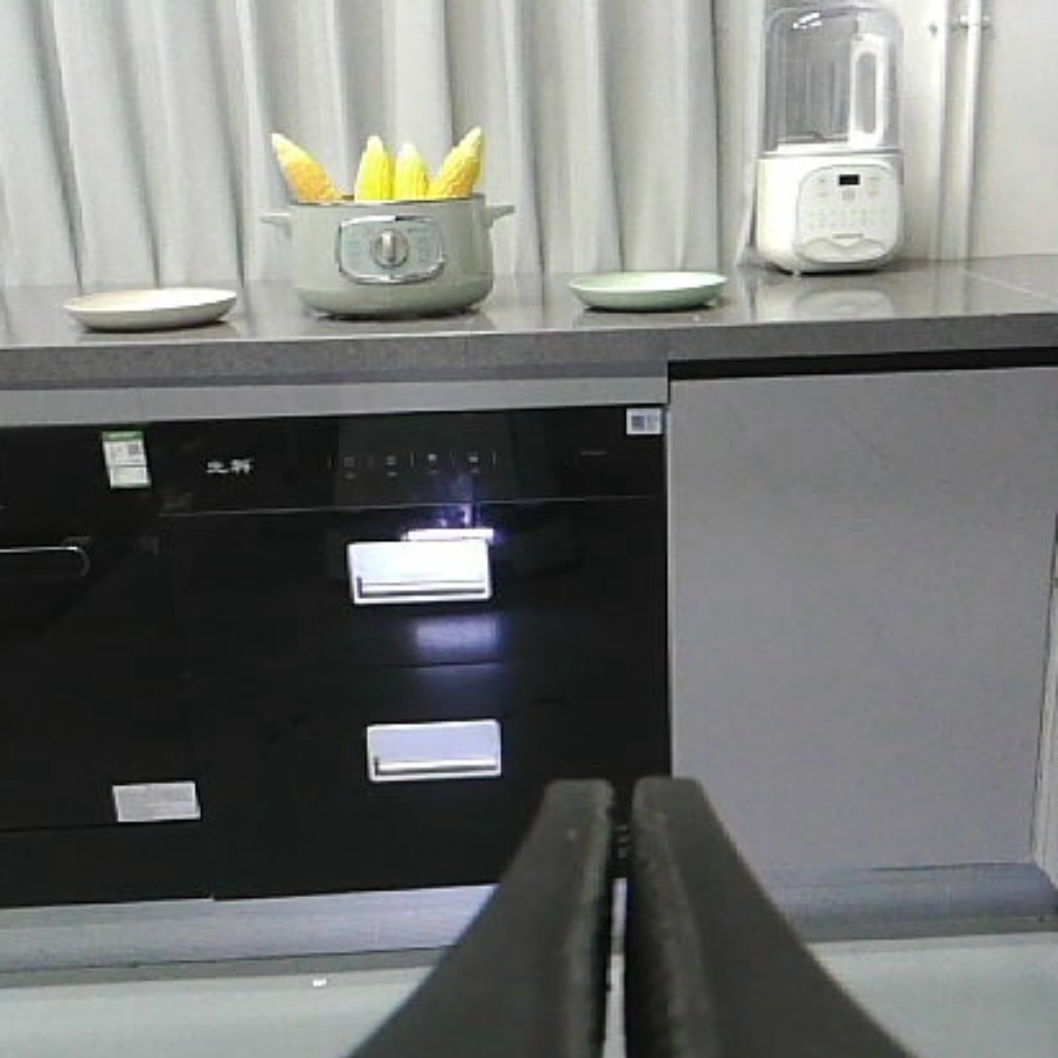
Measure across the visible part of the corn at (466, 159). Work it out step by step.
True span: about 8.7 cm
Opposite edges: (445, 196), (482, 134)
Span in pixels = sqrt((482 - 445)^2 + (196 - 134)^2) = 72 px
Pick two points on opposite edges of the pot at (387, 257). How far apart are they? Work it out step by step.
True span: about 12.6 cm
Opposite edges: (386, 202), (390, 315)
Span in pixels = sqrt((390 - 386)^2 + (315 - 202)^2) = 113 px
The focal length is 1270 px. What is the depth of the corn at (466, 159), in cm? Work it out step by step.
Depth = focal length * true span / span in pixels = 1270 * 8.7 / 72 = 153.5 cm
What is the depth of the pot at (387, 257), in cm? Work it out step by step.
Depth = focal length * true span / span in pixels = 1270 * 12.6 / 113 = 141.6 cm
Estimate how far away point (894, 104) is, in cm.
178.9
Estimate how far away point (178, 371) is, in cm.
139.9
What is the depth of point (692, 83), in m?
1.898
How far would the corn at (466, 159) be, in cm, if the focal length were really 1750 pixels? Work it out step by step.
Depth = focal length * true span / span in pixels = 1750 * 8.7 / 72 = 211.5 cm
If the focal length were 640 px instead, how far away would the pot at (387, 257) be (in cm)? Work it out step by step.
Depth = focal length * true span / span in pixels = 640 * 12.6 / 113 = 71.4 cm
